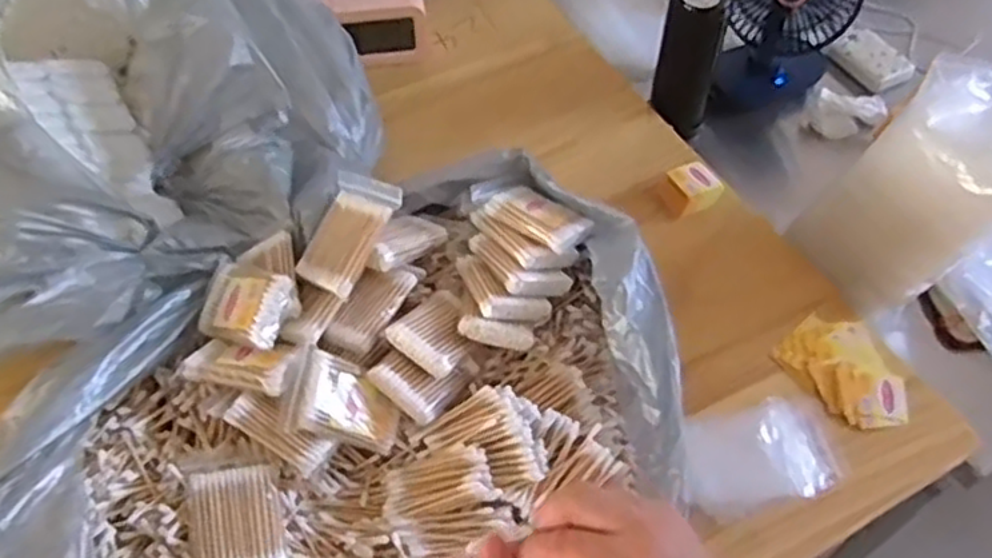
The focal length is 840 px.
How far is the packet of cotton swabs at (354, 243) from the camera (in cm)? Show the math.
Edge pixels: (374, 179), (323, 290)
True span ≈ 9.2 cm
Span in the image = sqrt((374 - 323)^2 + (290 - 179)^2) = 122 px
Distance from the camera = focal length * true span / span in the image = 840 * 9.2 / 122 = 63.3 cm
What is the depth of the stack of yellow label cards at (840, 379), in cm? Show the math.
Edge pixels: (800, 323), (906, 423)
True span ≈ 12.6 cm
Span in the image = sqrt((906 - 800)^2 + (423 - 323)^2) = 146 px
Distance from the camera = focal length * true span / span in the image = 840 * 12.6 / 146 = 72.5 cm
